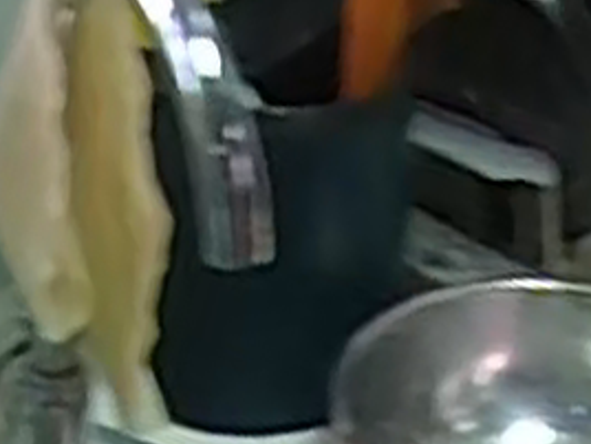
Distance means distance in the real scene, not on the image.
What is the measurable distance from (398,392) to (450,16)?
0.21 meters

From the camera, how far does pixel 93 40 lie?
2.317ft

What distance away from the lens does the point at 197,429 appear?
3.202 feet

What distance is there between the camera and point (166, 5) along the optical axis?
0.63m

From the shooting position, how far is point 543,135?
3.437 feet

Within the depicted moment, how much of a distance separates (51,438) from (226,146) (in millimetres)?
295

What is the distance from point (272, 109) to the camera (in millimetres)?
857

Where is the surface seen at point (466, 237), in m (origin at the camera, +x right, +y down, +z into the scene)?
(0.107, 0.010, 1.099)

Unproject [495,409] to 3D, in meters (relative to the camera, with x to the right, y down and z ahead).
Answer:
(0.108, 0.102, 0.945)

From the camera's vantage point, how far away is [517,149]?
3.413 feet

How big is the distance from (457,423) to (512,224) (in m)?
0.19

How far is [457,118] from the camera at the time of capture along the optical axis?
1.08m

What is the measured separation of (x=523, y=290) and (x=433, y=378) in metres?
0.07

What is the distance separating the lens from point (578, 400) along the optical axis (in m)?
0.94

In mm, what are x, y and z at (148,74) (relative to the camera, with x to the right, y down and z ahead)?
(-58, -58, 683)

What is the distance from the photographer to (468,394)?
917 mm

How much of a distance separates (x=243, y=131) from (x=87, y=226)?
194 millimetres

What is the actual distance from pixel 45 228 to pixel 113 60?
0.272ft
